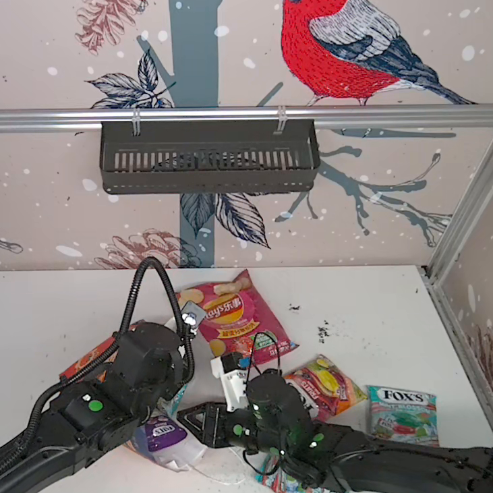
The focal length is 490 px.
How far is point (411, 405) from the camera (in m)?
0.959
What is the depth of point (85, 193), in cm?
110.1
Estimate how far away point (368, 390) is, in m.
1.001
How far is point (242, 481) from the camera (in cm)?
89.7
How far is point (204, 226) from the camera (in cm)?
118.1
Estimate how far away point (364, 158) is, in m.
1.037
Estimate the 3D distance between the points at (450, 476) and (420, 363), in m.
0.628
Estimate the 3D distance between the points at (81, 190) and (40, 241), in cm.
18.9
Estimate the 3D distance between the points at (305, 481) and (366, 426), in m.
0.376
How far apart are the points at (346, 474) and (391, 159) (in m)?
0.730
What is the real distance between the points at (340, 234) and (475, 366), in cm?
42.7
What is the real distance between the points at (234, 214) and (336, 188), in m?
0.235
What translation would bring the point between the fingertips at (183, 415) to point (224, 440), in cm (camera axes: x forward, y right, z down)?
-7.9, 6.3, 2.2
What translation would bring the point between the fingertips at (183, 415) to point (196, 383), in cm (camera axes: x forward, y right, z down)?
10.1, 2.7, -4.1
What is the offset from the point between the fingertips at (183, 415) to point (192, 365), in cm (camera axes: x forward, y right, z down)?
-13.5, 1.2, -9.9
